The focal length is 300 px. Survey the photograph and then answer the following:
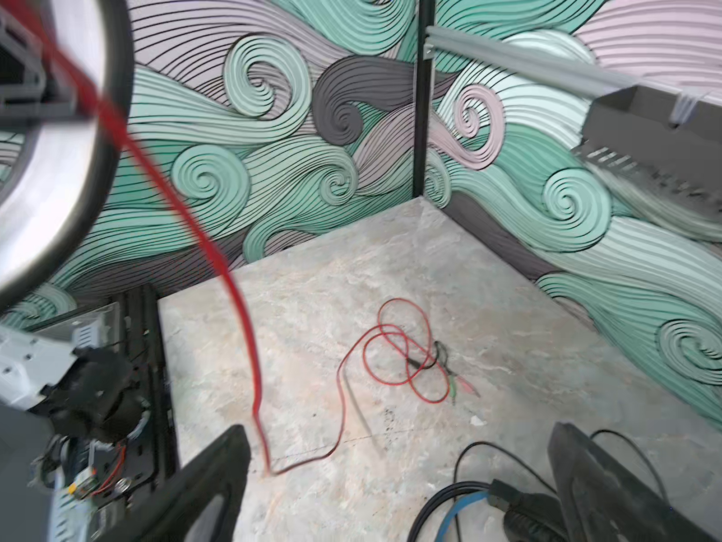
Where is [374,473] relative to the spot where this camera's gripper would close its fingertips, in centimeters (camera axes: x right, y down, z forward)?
(1.1, 22.3, 34.9)

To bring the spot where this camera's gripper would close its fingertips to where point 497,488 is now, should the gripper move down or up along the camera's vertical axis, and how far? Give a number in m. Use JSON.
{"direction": "down", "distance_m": 0.208}

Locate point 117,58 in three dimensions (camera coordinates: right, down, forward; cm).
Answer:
(-8.9, -7.4, 12.5)

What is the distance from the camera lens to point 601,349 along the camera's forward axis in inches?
20.73

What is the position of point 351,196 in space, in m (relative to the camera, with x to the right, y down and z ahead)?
(-0.021, -0.200, 0.875)

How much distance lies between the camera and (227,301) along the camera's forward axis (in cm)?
69.5

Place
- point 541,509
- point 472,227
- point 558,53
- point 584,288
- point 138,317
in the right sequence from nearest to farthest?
point 541,509 → point 558,53 → point 584,288 → point 138,317 → point 472,227

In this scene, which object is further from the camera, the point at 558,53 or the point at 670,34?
the point at 558,53

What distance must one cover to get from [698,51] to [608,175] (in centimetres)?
17.7

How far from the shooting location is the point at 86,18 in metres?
0.12

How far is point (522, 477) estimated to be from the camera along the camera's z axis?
414 millimetres

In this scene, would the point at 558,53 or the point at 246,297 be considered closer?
the point at 558,53

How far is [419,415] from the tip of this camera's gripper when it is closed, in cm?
43.7

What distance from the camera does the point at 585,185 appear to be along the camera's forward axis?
50.5 centimetres

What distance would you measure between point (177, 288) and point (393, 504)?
660 millimetres

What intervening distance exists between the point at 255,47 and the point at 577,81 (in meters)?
0.56

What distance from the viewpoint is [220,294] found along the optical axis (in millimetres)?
714

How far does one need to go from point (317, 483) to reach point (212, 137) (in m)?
0.61

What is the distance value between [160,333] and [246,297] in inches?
6.41

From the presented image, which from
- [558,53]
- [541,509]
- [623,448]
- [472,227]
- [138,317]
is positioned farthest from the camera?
[472,227]

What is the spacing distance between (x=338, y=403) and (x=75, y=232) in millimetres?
441

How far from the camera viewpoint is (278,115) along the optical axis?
26.53 inches

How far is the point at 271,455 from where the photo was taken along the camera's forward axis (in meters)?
0.48

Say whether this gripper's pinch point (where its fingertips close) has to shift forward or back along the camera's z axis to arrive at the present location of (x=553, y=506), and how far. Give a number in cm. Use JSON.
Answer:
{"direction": "forward", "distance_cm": 22.9}

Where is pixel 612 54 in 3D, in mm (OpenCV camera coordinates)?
(369, -299, 401)

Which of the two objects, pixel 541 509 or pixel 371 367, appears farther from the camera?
pixel 371 367

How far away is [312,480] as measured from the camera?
447 mm
